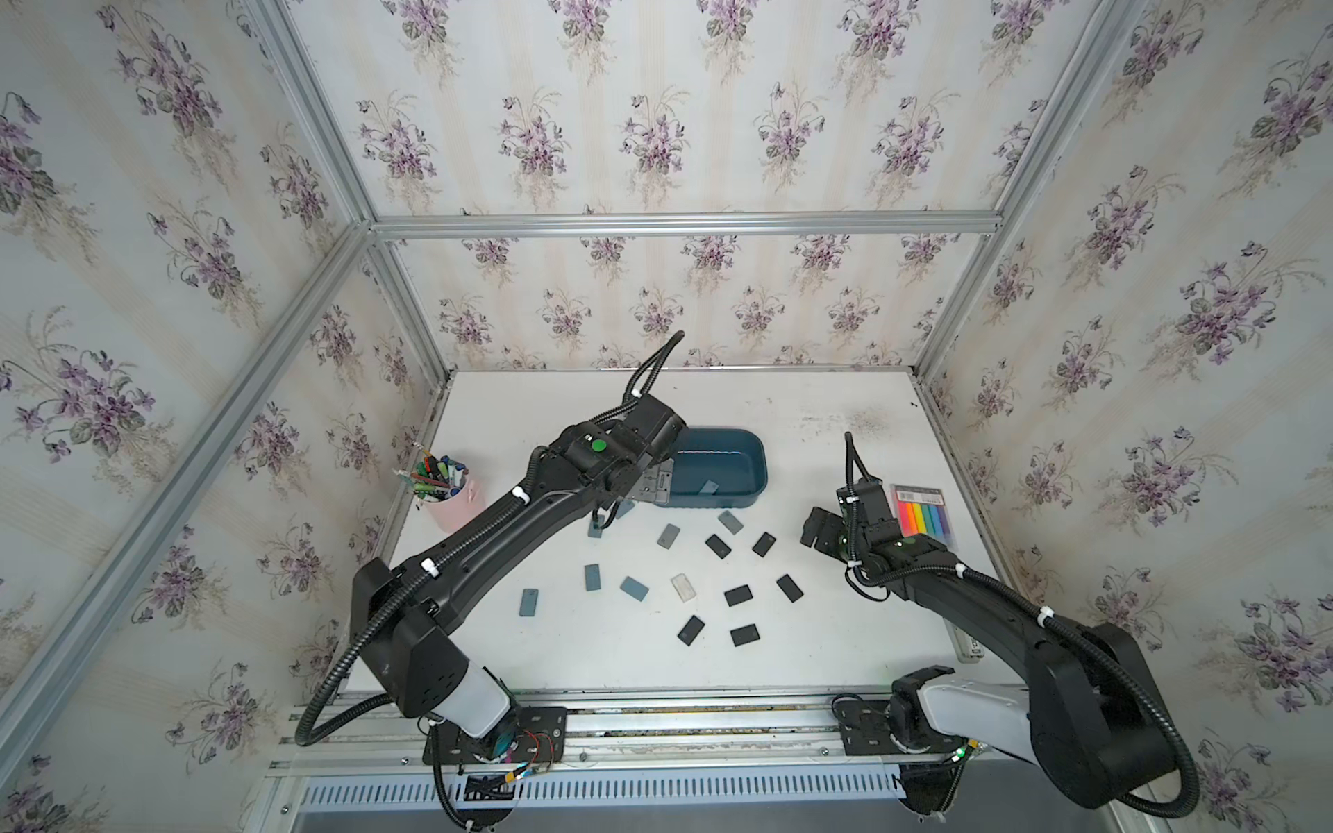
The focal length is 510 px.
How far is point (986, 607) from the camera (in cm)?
51.2
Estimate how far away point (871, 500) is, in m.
0.690
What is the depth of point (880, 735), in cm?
73.6
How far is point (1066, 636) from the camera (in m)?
0.451
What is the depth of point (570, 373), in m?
1.237
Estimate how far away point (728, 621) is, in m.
0.852
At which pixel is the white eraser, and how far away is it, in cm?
(680, 583), 88.5 cm
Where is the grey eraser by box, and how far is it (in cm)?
(730, 523), 96.4 cm
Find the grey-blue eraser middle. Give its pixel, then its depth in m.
(635, 590), 0.881 m
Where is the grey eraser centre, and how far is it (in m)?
(670, 532), 0.950 m
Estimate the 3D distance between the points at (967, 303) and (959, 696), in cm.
81.5
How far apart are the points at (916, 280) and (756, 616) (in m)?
0.777
